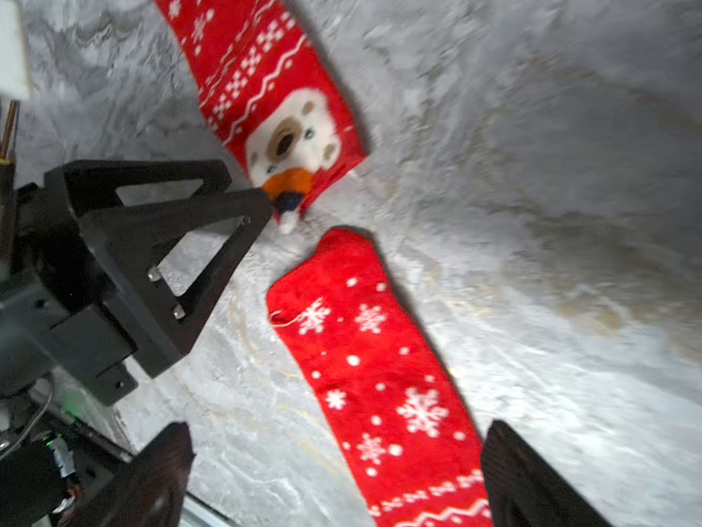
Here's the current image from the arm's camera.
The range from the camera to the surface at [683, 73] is 0.137 m.
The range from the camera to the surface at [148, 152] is 0.270 m.
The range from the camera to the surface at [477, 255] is 0.177 m.
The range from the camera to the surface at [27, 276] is 0.123 m.
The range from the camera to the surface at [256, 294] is 0.241 m.
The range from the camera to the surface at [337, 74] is 0.198 m.
